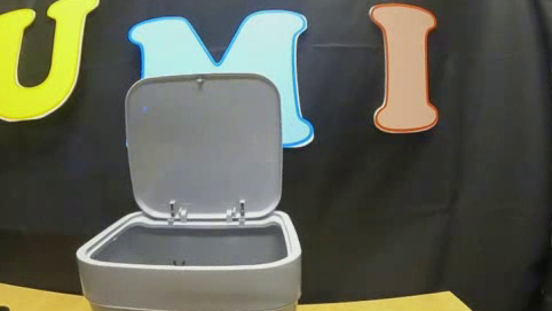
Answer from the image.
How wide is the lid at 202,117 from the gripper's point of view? 7.5 in
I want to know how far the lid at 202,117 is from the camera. 16.7 in
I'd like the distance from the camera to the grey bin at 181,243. 18.3 in
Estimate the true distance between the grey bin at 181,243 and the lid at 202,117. 7.4 in
